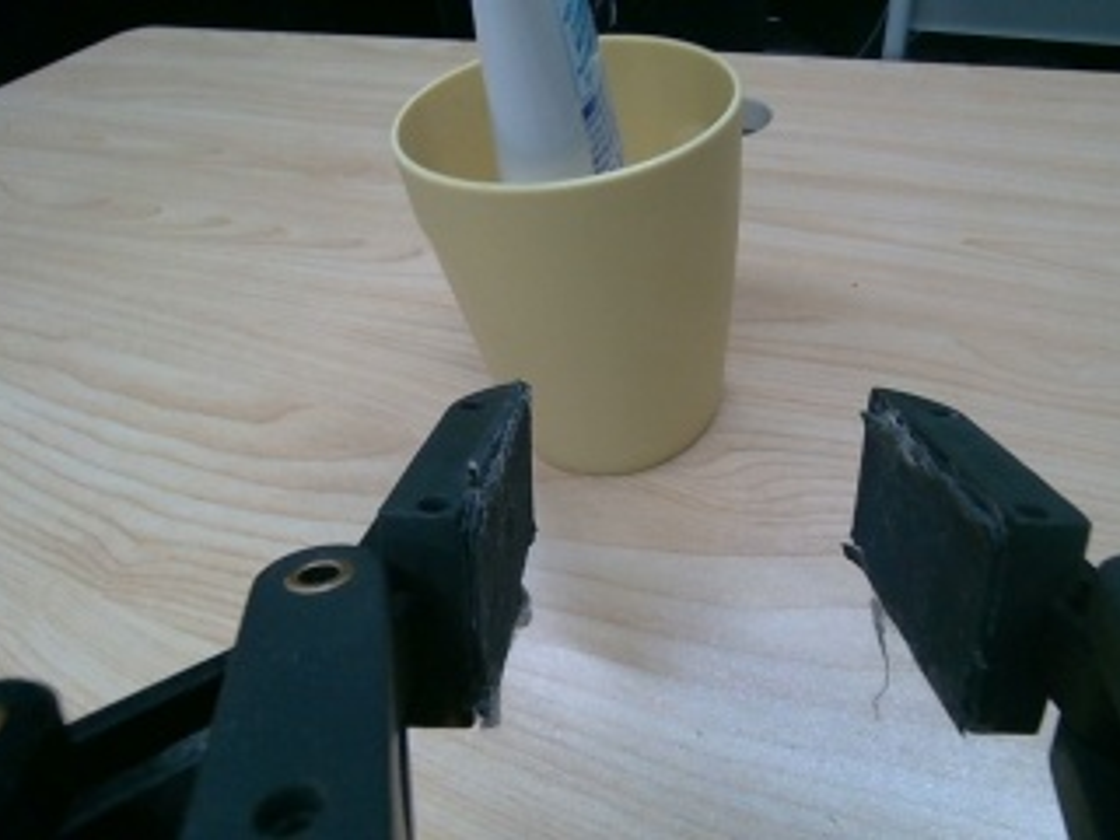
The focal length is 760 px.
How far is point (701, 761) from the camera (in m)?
0.17
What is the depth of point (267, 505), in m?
0.24
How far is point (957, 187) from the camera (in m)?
0.32
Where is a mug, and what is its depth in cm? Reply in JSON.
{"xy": [596, 264], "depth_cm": 16.9}
